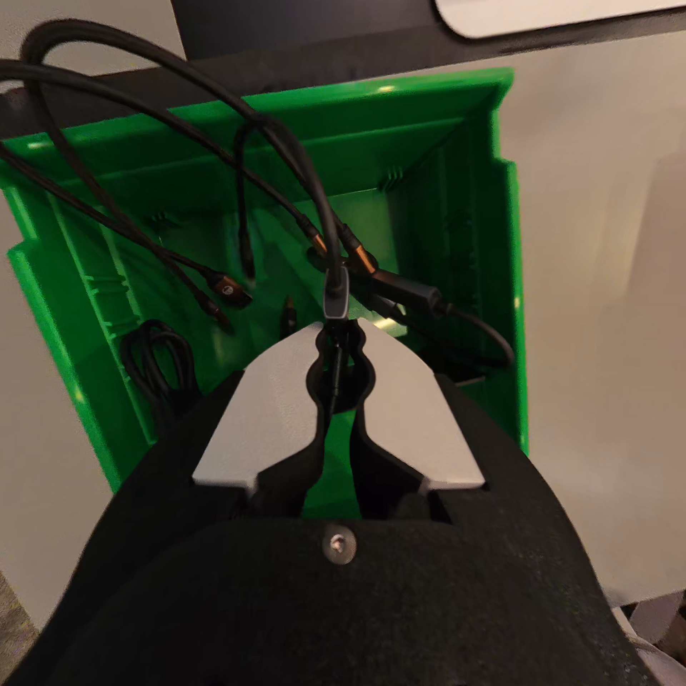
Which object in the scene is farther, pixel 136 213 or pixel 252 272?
pixel 252 272

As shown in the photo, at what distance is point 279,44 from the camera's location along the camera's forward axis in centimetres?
18.9

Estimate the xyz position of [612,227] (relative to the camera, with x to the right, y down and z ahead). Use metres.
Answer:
(0.226, -0.097, 0.242)

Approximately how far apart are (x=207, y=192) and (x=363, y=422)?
0.546ft

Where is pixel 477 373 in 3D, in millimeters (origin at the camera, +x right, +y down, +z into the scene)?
(83, 19, 176)

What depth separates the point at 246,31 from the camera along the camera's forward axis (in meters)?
0.186

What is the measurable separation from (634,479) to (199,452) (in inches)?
17.17

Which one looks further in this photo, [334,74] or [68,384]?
[334,74]

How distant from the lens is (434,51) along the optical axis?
0.199 meters

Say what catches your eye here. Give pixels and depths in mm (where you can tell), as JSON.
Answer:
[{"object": "coiled black cable", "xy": [159, 356]}, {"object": "slim grey hub", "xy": [336, 297], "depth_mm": 111}, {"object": "green bin", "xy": [514, 297], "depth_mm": 140}]

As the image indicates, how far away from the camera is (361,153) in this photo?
158 mm

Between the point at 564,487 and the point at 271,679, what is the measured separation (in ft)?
1.220

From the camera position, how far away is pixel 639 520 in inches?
12.64

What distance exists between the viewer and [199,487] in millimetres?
62

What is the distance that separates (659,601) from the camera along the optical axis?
0.516m

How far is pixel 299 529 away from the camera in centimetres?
5.1

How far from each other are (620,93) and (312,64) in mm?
232

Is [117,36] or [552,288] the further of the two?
[552,288]
